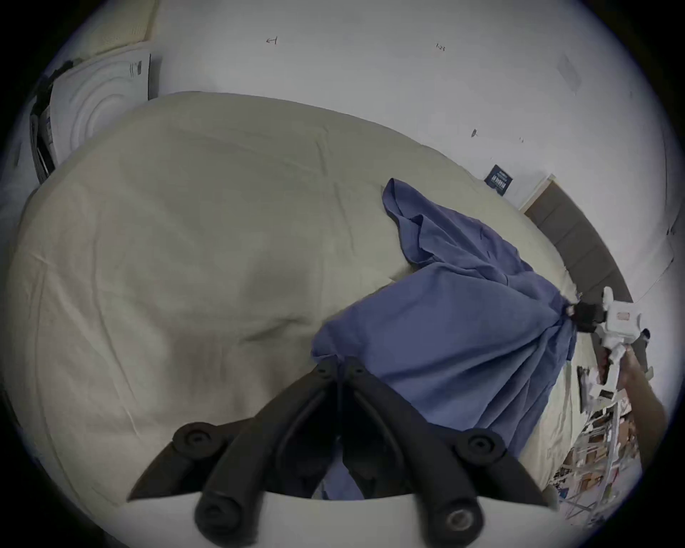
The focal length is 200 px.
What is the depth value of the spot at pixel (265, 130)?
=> Roughly 0.312 m.
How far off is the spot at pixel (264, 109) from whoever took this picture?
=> The spot at pixel (264, 109) sits about 0.424 m away.
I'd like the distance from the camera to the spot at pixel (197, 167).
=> I'd say 0.194 m.
